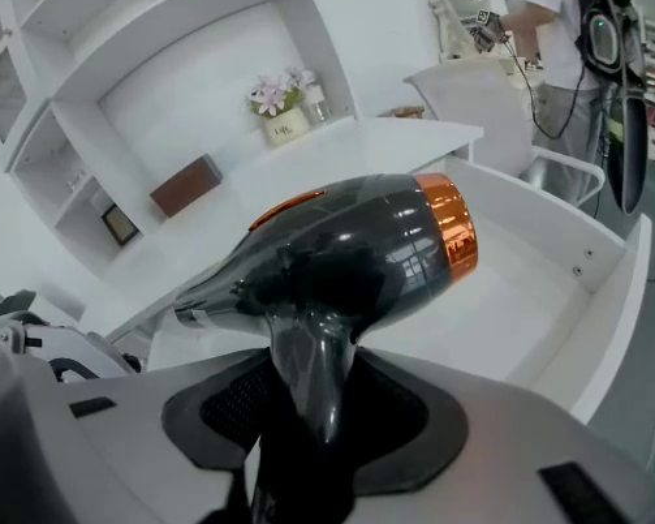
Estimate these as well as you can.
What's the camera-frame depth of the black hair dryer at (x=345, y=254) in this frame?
7.8 centimeters
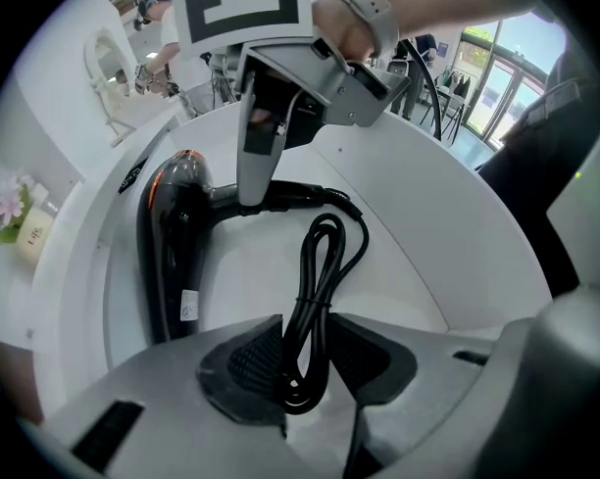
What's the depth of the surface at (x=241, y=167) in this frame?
10.3 centimeters
